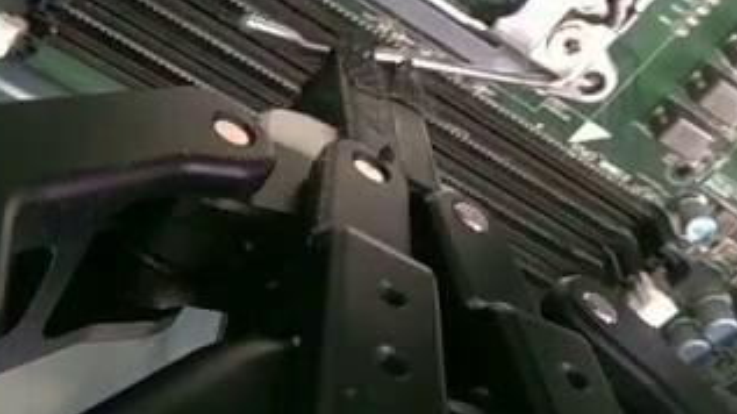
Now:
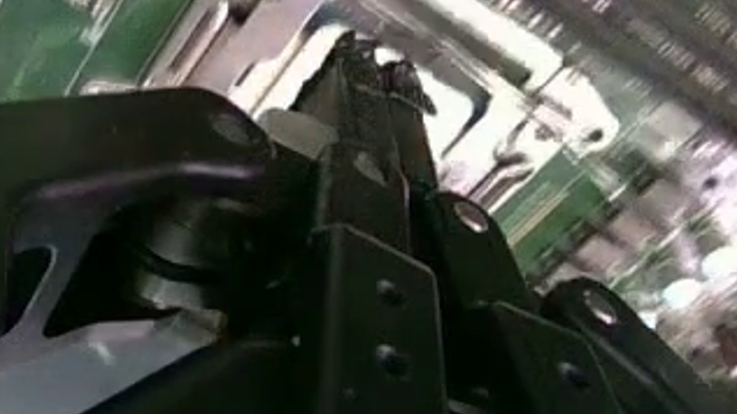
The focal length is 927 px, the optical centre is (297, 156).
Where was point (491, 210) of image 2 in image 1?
out of view
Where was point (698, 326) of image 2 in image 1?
out of view
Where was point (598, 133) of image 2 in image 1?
out of view
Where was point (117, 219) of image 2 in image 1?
on the gripper
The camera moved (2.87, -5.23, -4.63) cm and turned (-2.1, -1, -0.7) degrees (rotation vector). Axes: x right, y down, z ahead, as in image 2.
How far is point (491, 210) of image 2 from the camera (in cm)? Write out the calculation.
In image 1: out of view, so can't triangulate
Depth by eye: about 21.3 cm
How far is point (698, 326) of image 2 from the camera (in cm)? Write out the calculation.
In image 1: out of view, so can't triangulate
Depth by eye: about 23.6 cm
